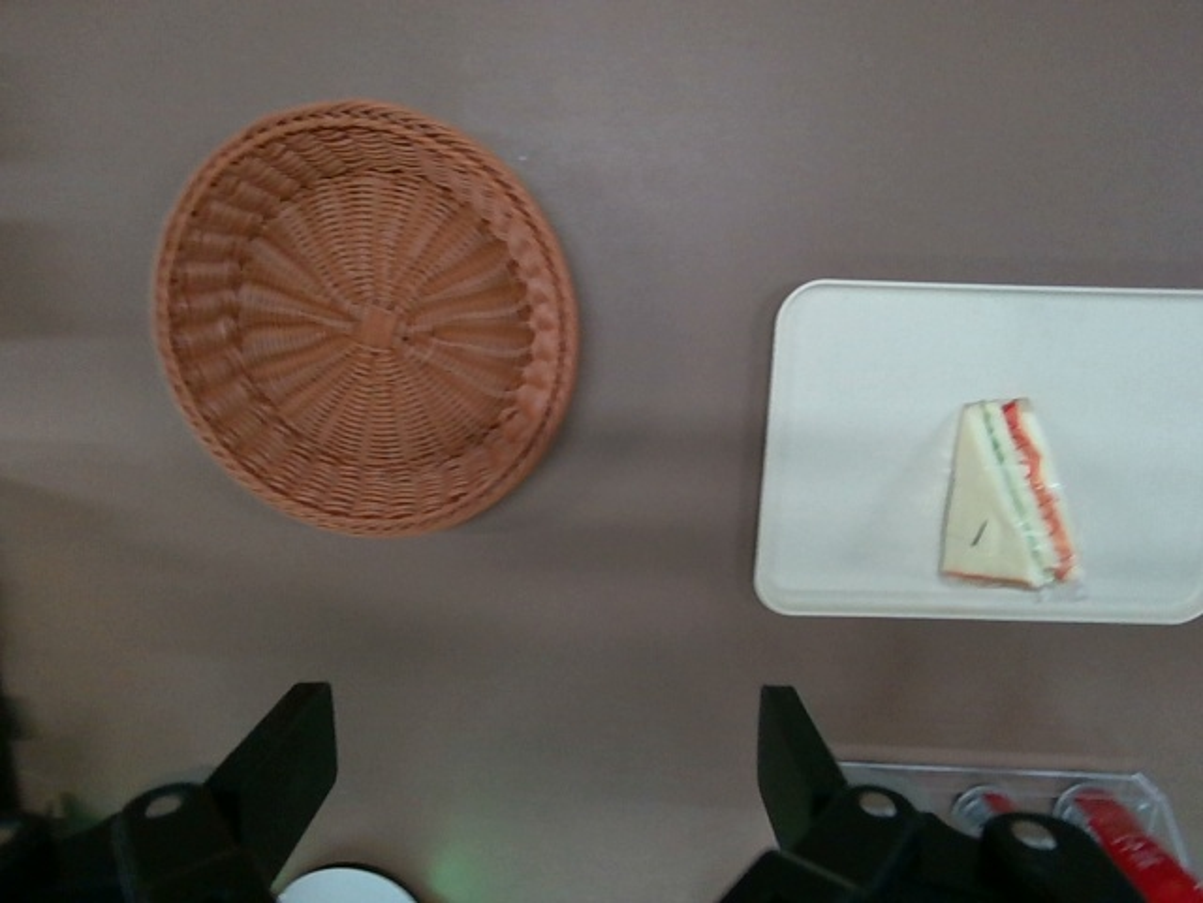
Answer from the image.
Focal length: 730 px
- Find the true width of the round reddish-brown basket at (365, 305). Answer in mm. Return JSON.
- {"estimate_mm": 288}
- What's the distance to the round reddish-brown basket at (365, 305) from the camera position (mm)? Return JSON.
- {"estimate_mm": 528}
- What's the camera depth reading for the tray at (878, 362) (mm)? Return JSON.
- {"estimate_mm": 548}
